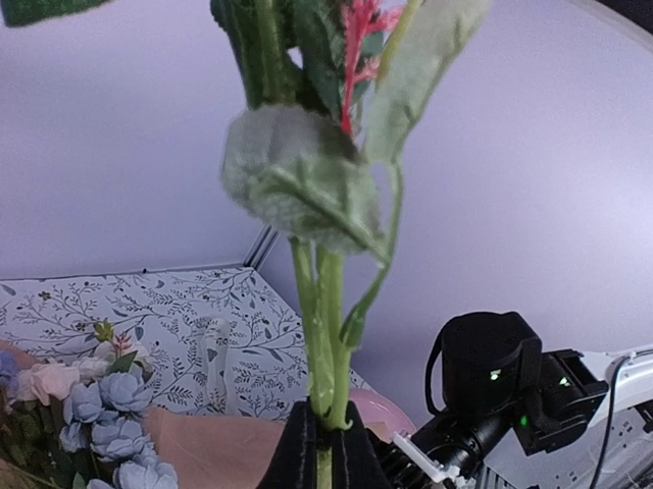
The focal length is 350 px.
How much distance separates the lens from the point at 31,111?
0.936 feet

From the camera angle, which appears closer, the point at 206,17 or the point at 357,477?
the point at 357,477

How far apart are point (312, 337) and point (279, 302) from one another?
0.70 m

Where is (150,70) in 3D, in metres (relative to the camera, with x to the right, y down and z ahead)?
(-0.227, -0.222, 0.382)

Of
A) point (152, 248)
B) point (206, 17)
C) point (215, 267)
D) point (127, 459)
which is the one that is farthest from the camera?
point (215, 267)

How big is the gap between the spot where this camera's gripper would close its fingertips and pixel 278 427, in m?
0.33

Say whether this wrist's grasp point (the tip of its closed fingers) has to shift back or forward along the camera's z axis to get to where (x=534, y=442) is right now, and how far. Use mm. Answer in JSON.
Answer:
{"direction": "forward", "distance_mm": 106}

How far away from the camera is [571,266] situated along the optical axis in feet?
1.73

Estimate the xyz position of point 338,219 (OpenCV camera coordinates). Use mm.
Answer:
(3, -4, 60)

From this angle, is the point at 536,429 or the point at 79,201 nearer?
the point at 536,429

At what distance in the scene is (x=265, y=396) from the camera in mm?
492

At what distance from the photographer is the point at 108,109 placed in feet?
1.21

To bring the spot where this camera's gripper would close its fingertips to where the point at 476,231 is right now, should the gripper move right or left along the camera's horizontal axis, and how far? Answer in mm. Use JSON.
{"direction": "right", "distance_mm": 292}

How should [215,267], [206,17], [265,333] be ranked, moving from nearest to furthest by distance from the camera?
1. [206,17]
2. [265,333]
3. [215,267]

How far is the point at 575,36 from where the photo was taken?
19.42 inches

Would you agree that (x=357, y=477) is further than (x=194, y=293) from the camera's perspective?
No

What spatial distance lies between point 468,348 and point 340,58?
0.20 meters

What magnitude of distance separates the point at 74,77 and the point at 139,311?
0.35m

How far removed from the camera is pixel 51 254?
1.359 ft

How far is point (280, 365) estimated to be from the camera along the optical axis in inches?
22.75

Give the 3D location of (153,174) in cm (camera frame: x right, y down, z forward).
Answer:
(-26.4, -10.1, 49.2)

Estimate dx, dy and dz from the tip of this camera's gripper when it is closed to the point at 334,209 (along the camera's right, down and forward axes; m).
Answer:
(0.001, -0.057, -0.034)

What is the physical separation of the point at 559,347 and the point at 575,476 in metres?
0.27

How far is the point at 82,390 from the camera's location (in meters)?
0.24

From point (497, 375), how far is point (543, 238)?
47.4cm

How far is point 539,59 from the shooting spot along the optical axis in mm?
541

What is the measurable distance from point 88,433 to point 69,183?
32.3 cm
